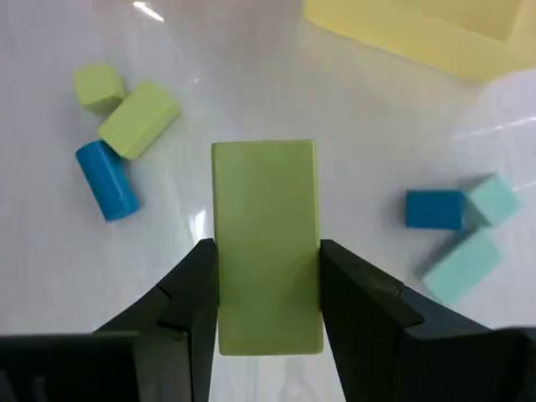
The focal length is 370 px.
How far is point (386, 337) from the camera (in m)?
0.067
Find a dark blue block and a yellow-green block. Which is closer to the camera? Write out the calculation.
Dark blue block: at (105, 178), depth ~ 28.6 cm
Yellow-green block: at (266, 223), depth ~ 10.6 cm
Compare the depths: 10.6 < 28.6
Answer: yellow-green block
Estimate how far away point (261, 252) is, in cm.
10.6
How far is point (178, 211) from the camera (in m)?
0.310
